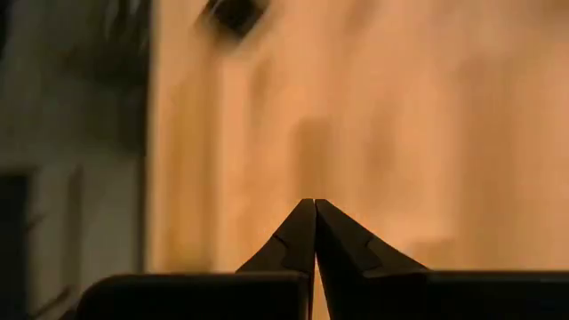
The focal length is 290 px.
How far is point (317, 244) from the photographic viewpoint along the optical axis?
0.088 meters

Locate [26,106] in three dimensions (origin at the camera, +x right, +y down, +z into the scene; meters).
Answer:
(-1.674, -0.346, 1.816)

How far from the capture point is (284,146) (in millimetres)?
276

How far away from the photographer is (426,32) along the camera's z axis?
234 mm

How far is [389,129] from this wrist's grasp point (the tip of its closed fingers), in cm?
15.8

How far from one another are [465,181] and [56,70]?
88.24 inches

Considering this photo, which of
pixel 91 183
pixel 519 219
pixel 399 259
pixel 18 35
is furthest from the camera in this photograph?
pixel 18 35

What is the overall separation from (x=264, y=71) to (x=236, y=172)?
0.345ft

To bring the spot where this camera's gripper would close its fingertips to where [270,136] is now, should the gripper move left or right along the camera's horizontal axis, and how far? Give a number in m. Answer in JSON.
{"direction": "left", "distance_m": 0.029}

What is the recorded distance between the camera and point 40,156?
1742 mm

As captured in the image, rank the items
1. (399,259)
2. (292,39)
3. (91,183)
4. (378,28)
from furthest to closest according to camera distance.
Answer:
1. (91,183)
2. (292,39)
3. (378,28)
4. (399,259)

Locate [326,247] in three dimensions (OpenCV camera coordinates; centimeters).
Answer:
(1.1, 2.5, 8.2)

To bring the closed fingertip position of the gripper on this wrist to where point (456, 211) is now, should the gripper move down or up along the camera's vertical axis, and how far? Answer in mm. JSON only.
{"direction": "down", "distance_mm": 20}

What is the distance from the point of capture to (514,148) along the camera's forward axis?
209mm

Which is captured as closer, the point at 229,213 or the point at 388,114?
the point at 388,114

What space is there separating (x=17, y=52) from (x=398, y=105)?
2559 mm

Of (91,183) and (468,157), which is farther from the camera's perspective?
(91,183)

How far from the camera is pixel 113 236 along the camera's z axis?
5.008 ft

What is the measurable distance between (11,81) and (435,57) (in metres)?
2.555

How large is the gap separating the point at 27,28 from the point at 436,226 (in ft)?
8.514

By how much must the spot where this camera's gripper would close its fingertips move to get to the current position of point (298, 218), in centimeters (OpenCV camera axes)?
(-0.8, -0.1, -2.3)

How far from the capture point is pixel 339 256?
7.0 centimetres

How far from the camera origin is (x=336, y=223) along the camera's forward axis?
8.3cm

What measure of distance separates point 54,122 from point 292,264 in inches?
86.21

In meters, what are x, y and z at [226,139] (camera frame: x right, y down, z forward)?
(-0.066, -0.023, 0.301)

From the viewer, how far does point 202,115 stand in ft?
1.028

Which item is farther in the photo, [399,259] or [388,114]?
[388,114]
